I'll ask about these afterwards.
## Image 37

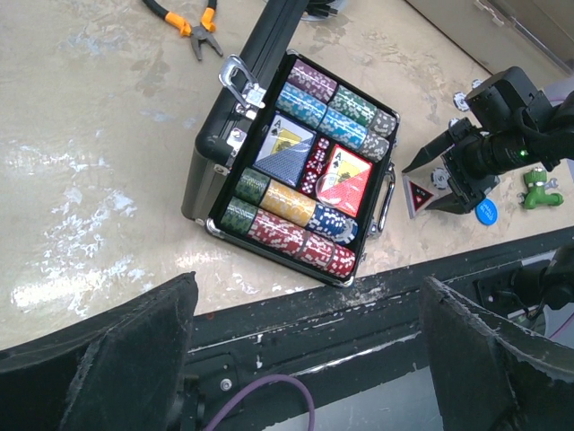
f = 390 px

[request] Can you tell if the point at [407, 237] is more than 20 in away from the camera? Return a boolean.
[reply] true
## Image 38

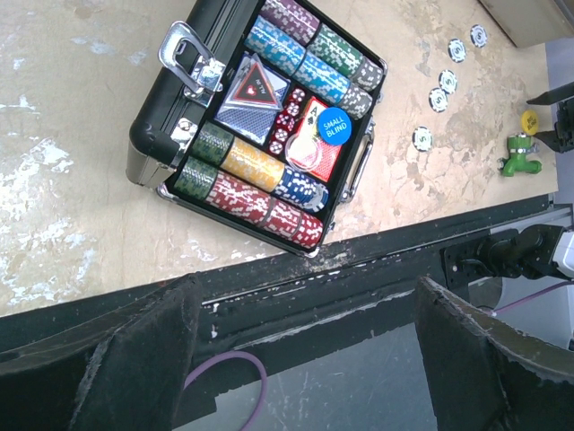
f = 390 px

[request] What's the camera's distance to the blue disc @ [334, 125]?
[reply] 20 in
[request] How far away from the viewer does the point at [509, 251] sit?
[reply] 22 in
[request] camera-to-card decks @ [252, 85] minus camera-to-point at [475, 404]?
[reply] 14 in
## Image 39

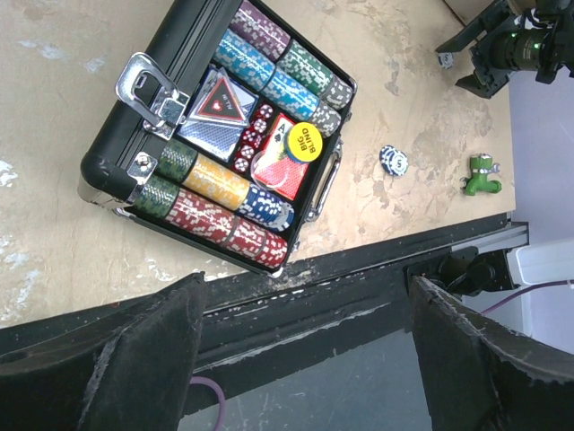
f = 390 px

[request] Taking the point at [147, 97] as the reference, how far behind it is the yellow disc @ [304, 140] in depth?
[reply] 12 in
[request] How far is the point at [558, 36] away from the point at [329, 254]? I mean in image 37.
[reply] 23 in
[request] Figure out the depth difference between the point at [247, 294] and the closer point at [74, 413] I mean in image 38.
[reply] 16 in
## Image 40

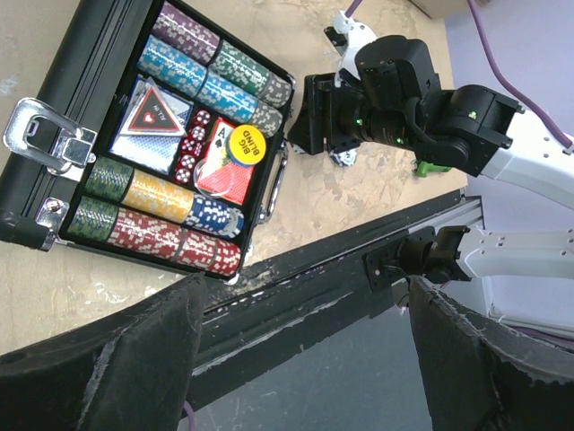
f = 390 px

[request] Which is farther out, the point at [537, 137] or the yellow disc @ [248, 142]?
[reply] the yellow disc @ [248, 142]
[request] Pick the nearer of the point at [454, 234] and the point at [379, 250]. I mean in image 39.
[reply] the point at [379, 250]
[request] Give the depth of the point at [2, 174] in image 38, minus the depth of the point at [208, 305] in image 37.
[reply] -4 in
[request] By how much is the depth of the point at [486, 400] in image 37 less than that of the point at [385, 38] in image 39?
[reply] 21 in
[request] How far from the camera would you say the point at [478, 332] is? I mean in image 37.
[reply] 3 in
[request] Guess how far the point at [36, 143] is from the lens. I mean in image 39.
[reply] 16 in
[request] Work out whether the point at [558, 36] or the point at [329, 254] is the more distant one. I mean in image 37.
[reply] the point at [558, 36]
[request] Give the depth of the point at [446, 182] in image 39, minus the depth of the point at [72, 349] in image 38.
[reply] 24 in
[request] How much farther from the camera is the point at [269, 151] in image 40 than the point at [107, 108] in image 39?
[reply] 4 in
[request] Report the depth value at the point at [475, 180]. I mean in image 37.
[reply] 21 in
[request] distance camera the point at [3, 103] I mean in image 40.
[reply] 16 in
